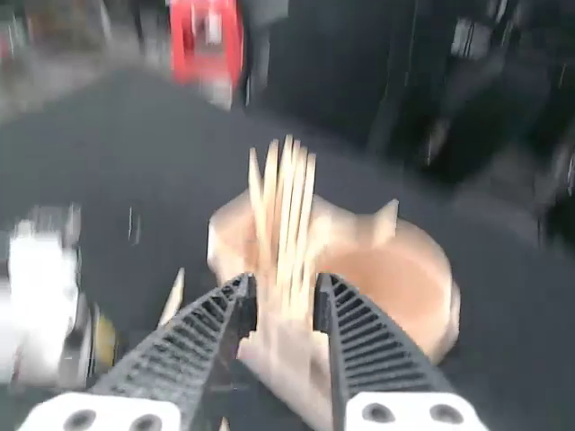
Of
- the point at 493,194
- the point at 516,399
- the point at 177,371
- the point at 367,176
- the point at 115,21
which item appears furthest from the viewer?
the point at 115,21

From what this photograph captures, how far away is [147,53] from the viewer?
181.5cm

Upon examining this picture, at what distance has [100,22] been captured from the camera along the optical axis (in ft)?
6.337

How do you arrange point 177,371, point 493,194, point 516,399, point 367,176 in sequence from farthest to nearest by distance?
point 493,194 → point 367,176 → point 516,399 → point 177,371

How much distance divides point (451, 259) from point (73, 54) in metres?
1.921

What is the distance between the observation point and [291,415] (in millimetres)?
338

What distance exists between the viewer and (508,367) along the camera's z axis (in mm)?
361

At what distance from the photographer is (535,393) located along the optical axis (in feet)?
1.141

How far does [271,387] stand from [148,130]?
1.233 feet

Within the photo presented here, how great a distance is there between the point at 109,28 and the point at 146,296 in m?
1.937

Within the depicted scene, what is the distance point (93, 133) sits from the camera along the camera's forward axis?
0.558m

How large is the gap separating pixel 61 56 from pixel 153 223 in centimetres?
172.0

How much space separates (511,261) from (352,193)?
0.183 metres

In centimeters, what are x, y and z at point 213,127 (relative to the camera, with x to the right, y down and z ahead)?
(-9.5, -11.3, 56.2)

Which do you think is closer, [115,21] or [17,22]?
[17,22]

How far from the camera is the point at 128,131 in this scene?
558 millimetres

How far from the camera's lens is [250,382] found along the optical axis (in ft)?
1.163

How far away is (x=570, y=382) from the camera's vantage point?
353mm

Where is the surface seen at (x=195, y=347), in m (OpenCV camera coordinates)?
(-0.019, 0.031, 0.092)

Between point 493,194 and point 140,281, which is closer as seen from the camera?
point 140,281

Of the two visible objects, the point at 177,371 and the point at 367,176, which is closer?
the point at 177,371

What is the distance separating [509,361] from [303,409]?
0.190m

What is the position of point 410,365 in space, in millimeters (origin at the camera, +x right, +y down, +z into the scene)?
(27, 33, 87)
